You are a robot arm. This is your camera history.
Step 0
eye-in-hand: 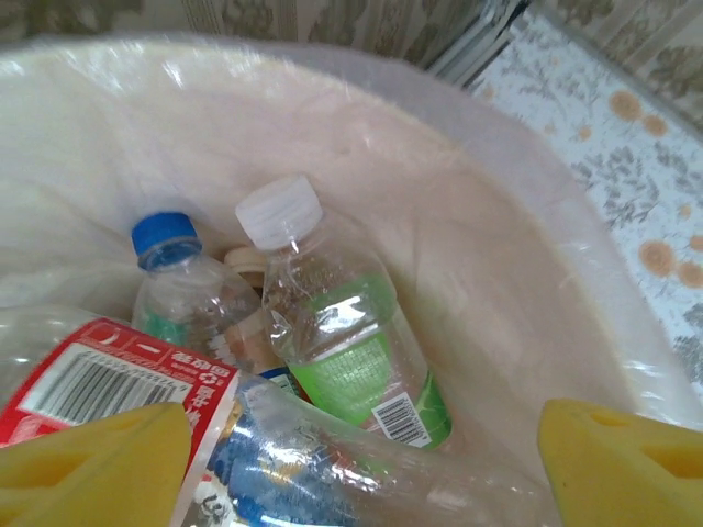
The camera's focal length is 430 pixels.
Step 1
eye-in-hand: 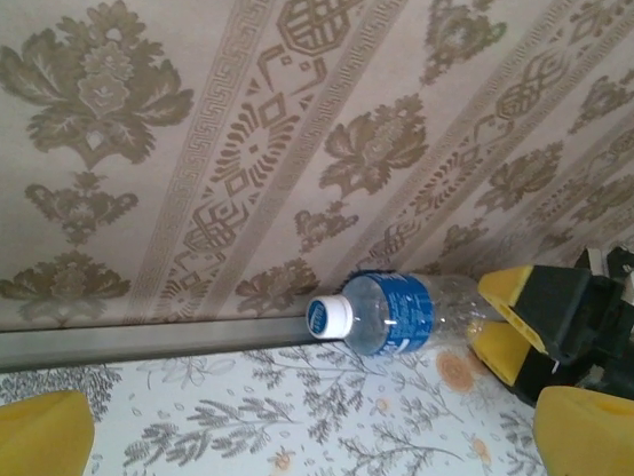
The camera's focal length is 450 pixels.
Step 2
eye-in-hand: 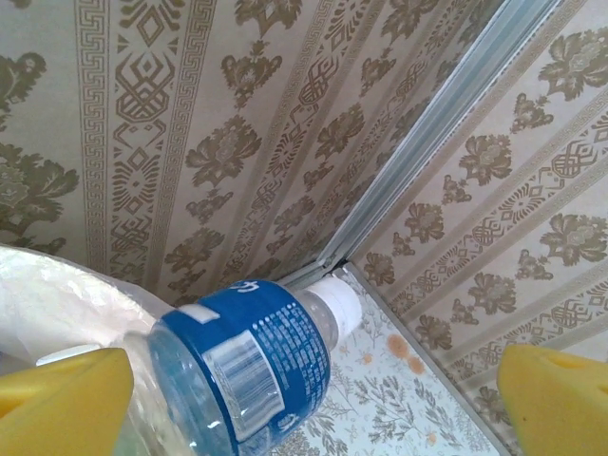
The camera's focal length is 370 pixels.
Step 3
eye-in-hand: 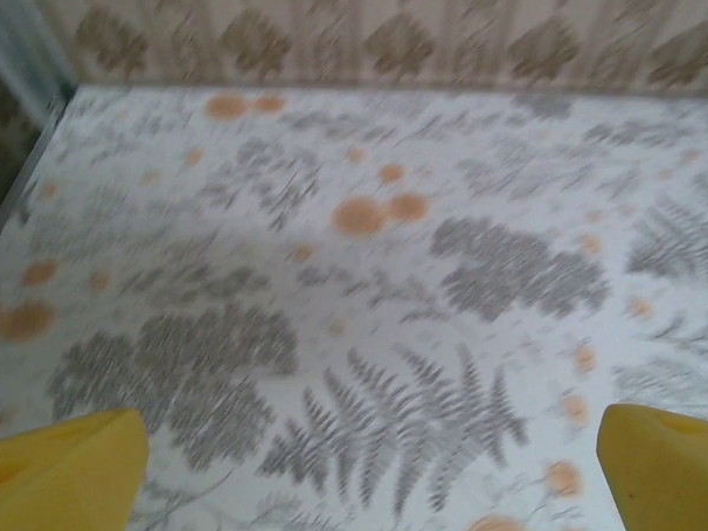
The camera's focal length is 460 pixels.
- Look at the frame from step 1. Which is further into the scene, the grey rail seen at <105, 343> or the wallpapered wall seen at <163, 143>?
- Out of the grey rail seen at <105, 343> and the wallpapered wall seen at <163, 143>, the one further from the camera is the grey rail.
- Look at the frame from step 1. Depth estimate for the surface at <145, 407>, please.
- Looking through the camera, the surface at <145, 407> is about 255 mm away.
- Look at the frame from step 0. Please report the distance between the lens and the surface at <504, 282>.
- In camera coordinates, the surface at <504, 282> has a depth of 143 mm.
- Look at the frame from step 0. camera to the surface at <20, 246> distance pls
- The depth of the surface at <20, 246> is 178 mm.
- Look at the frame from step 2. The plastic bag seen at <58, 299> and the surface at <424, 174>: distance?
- The straight-line distance between the plastic bag seen at <58, 299> and the surface at <424, 174> is 485 mm.
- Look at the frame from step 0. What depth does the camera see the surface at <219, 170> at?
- The camera is separated from the surface at <219, 170> by 177 mm.
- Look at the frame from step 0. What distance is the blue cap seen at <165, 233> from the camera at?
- Along the camera's viewing axis, the blue cap seen at <165, 233> is 206 mm out.
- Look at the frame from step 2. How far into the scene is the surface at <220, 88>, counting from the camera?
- The camera is separated from the surface at <220, 88> by 239 mm.
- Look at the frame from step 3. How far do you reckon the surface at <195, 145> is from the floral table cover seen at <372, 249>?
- The distance from the surface at <195, 145> to the floral table cover seen at <372, 249> is 190 mm.
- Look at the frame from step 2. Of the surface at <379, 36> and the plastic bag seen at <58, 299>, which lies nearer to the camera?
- Checking the surface at <379, 36> against the plastic bag seen at <58, 299>, the one with less depth is the plastic bag seen at <58, 299>.
